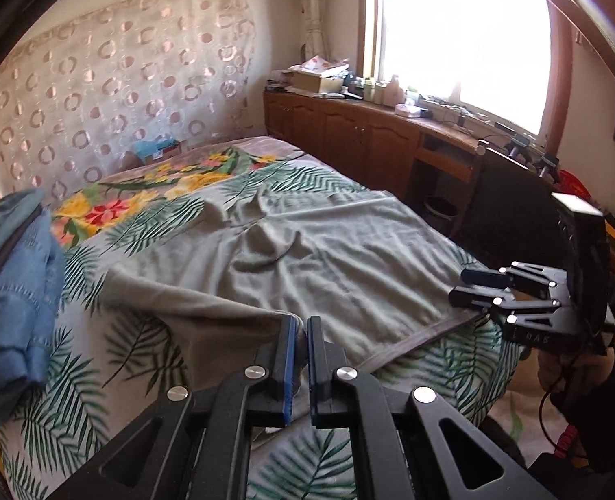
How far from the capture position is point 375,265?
0.257 metres

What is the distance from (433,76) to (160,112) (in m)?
1.900

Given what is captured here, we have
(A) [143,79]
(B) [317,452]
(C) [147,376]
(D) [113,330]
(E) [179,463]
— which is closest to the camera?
(E) [179,463]

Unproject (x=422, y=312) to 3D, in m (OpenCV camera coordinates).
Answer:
(0.107, 0.057, 0.211)

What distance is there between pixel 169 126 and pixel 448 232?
2.052 meters

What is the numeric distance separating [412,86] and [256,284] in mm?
1602

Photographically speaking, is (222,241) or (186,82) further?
(186,82)

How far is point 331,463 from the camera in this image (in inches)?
4.76

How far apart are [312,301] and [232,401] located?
6.22 inches

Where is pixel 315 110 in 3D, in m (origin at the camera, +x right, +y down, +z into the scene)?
(0.058, -0.946, 1.521)

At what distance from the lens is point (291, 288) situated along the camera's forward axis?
0.739ft

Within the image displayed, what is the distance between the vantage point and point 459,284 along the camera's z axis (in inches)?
9.35

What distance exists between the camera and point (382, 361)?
173 millimetres

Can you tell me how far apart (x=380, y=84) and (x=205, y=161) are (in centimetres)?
120.1

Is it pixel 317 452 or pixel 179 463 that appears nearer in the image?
pixel 179 463

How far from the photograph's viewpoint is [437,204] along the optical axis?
139.6 centimetres

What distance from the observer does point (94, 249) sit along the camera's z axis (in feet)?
0.871

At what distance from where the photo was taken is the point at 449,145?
1081 millimetres

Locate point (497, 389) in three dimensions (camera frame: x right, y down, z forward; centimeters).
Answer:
(17.3, 12.2, 15.2)

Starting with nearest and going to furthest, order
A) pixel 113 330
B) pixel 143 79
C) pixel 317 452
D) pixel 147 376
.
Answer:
pixel 317 452 < pixel 147 376 < pixel 113 330 < pixel 143 79

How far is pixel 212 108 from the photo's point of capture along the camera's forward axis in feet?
5.342

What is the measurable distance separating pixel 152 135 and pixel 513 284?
2.062 meters

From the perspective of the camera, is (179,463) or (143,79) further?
(143,79)
